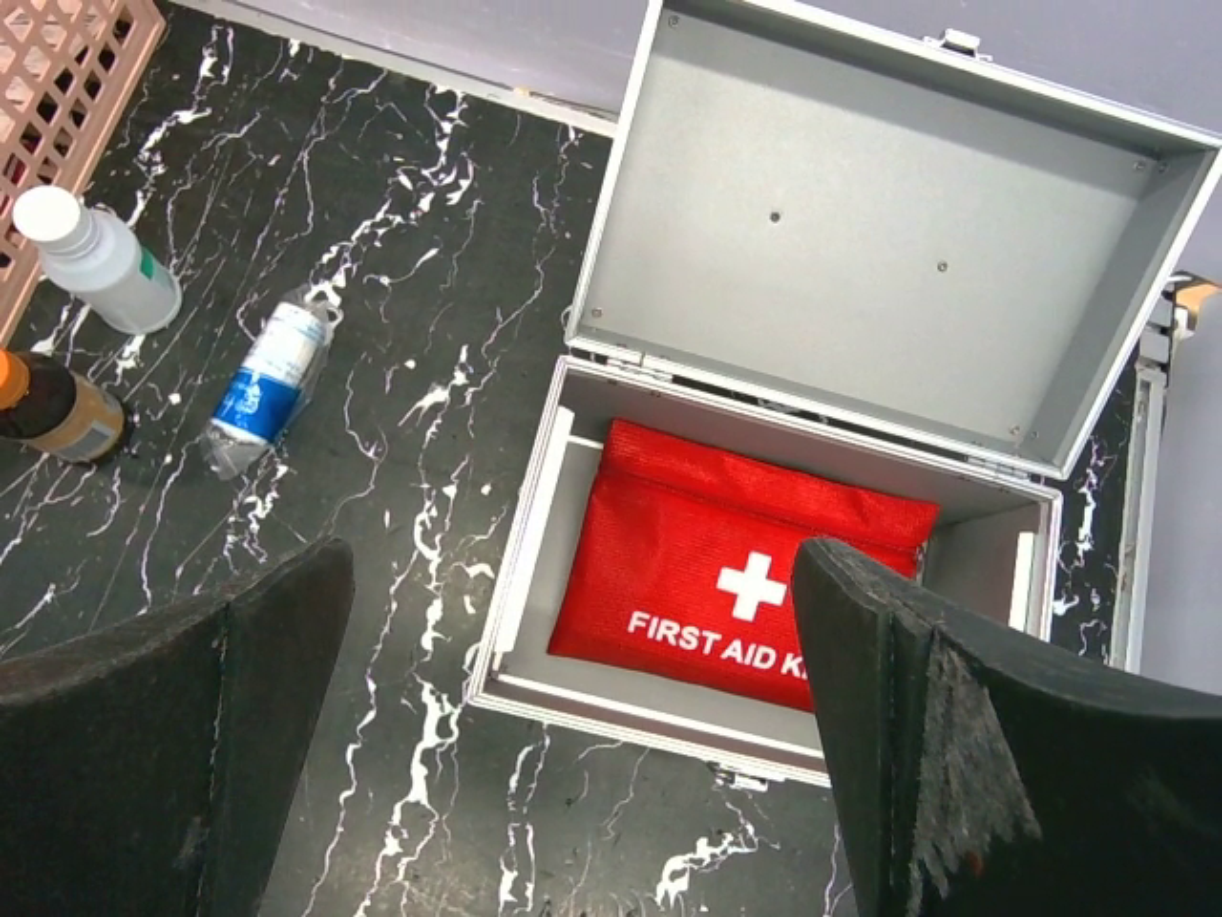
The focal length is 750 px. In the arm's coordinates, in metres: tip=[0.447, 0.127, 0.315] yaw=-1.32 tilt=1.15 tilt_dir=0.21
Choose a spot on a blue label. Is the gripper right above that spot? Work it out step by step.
Blue label: at (256, 402)
Spot straight below the gripper: (542, 629)
Error right in the image ≈ -0.160 m
Error up in the image ≈ 0.121 m
Image right, in the arm's axes = (cos(yaw), sin(yaw)) = (cos(-1.32), sin(-1.32)) = (0.248, -0.969)
Image up, in the arm's axes = (-sin(yaw), cos(yaw)) = (0.969, 0.248)
Move = error right × image right + error up × image up = -0.160 × (0.248, -0.969) + 0.121 × (0.969, 0.248) = (0.078, 0.185) m
Target = tip + move = (0.447, 0.127) + (0.078, 0.185) = (0.525, 0.312) m
Length of the move = √(0.078² + 0.185²) = 0.201 m
Lined up (within 0.02 m)? 0.201 ≥ 0.02, so no
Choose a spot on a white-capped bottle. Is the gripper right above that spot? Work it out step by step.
White-capped bottle: at (90, 256)
Spot straight below the gripper: (542, 629)
Error right in the image ≈ -0.230 m
Error up in the image ≈ 0.175 m
Image right, in the arm's axes = (cos(yaw), sin(yaw)) = (cos(-1.32), sin(-1.32)) = (0.248, -0.969)
Image up, in the arm's axes = (-sin(yaw), cos(yaw)) = (0.969, 0.248)
Move = error right × image right + error up × image up = -0.230 × (0.248, -0.969) + 0.175 × (0.969, 0.248) = (0.113, 0.266) m
Target = tip + move = (0.447, 0.127) + (0.113, 0.266) = (0.560, 0.393) m
Length of the move = √(0.113² + 0.266²) = 0.289 m
Lined up (within 0.02 m)? 0.289 ≥ 0.02, so no
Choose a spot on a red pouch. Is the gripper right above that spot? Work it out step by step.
Red pouch: at (694, 530)
Spot straight below the gripper: (542, 629)
Error right in the image ≈ 0.080 m
Error up in the image ≈ 0.049 m
Image right, in the arm's axes = (cos(yaw), sin(yaw)) = (cos(-1.32), sin(-1.32)) = (0.248, -0.969)
Image up, in the arm's axes = (-sin(yaw), cos(yaw)) = (0.969, 0.248)
Move = error right × image right + error up × image up = 0.080 × (0.248, -0.969) + 0.049 × (0.969, 0.248) = (0.067, -0.065) m
Target = tip + move = (0.447, 0.127) + (0.067, -0.065) = (0.514, 0.062) m
Length of the move = √(0.067² + (-0.065)²) = 0.093 m
Lined up (within 0.02 m)? 0.093 ≥ 0.02, so no
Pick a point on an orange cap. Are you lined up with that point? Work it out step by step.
Orange cap: at (14, 373)
Spot straight below the gripper: (542, 629)
Error right in the image ≈ -0.244 m
Error up in the image ≈ 0.108 m
Image right, in the arm's axes = (cos(yaw), sin(yaw)) = (cos(-1.32), sin(-1.32)) = (0.248, -0.969)
Image up, in the arm's axes = (-sin(yaw), cos(yaw)) = (0.969, 0.248)
Move = error right × image right + error up × image up = -0.244 × (0.248, -0.969) + 0.108 × (0.969, 0.248) = (0.044, 0.263) m
Target = tip + move = (0.447, 0.127) + (0.044, 0.263) = (0.491, 0.390) m
Length of the move = √(0.044² + 0.263²) = 0.267 m
Lined up (within 0.02 m)? 0.267 ≥ 0.02, so no
